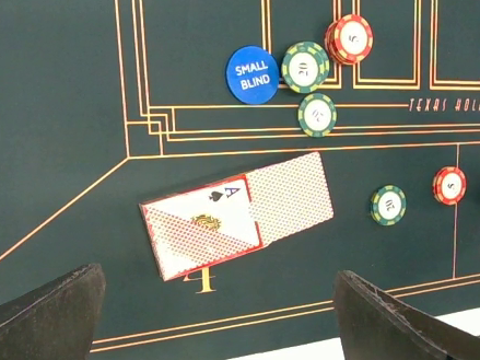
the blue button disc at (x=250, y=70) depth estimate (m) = 0.37
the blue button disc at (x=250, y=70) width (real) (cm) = 5
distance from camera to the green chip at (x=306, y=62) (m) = 0.37
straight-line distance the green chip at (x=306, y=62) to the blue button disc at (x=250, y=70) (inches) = 2
